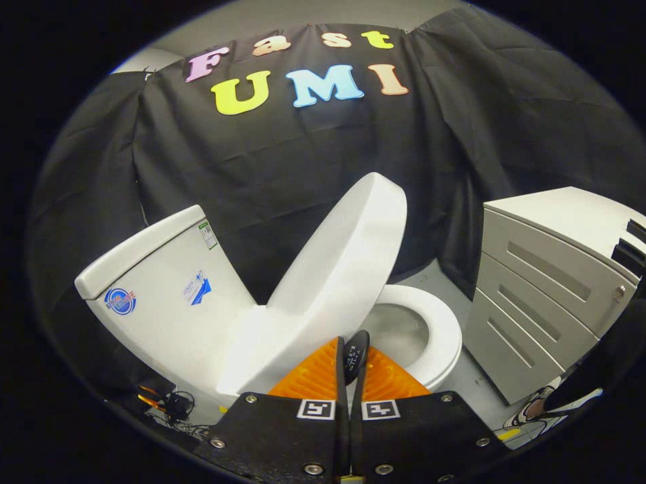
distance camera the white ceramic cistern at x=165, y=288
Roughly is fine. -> 27 cm.
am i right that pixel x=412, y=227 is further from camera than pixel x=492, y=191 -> Yes.
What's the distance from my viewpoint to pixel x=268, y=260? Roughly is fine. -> 102 cm.
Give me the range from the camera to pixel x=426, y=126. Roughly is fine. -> 88 cm.
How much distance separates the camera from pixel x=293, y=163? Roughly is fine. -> 90 cm.
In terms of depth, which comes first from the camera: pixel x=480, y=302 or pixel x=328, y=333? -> Pixel x=328, y=333.
